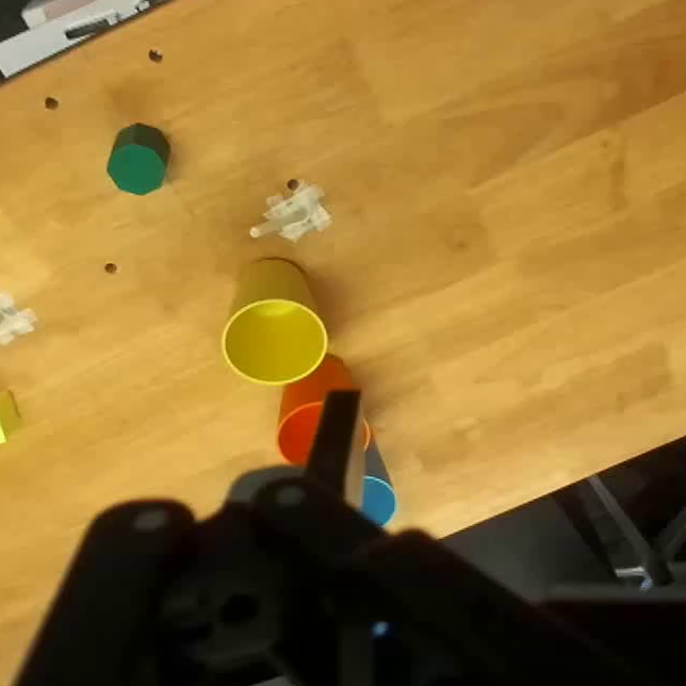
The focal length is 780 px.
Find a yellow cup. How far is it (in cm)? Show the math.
Pixel: (275, 338)
Opposite edges: (261, 383), (297, 266)
Span in pixels = sqrt((297 - 261)**2 + (383 - 266)**2) = 122 px
Real span ~ 9.5 cm
Depth = focal length * real span / span in pixels = 780 * 9.5 / 122 = 60.7 cm
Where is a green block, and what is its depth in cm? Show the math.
Pixel: (137, 162)
Opposite edges: (129, 192), (148, 126)
Span in pixels = sqrt((148 - 129)**2 + (192 - 126)**2) = 69 px
Real span ~ 4.9 cm
Depth = focal length * real span / span in pixels = 780 * 4.9 / 69 = 55.4 cm
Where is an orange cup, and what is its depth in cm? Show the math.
Pixel: (304, 394)
Opposite edges: (279, 449), (339, 358)
Span in pixels = sqrt((339 - 279)**2 + (449 - 358)**2) = 109 px
Real span ~ 9.3 cm
Depth = focal length * real span / span in pixels = 780 * 9.3 / 109 = 66.6 cm
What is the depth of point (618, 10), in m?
0.571
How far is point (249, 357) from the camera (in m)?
0.610
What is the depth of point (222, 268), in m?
0.634
